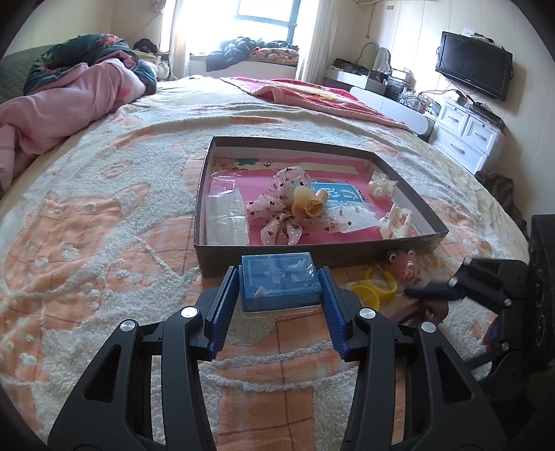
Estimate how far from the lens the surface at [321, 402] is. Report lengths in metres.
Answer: 0.100 metres
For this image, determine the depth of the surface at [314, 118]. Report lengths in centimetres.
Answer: 58.8 centimetres
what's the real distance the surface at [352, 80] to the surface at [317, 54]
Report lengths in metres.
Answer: 0.652 metres
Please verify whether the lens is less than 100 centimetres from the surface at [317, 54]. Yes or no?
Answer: No
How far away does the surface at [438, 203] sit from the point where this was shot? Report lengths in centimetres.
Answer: 35.0 centimetres
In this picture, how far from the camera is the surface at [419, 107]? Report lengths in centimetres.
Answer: 151.7 centimetres
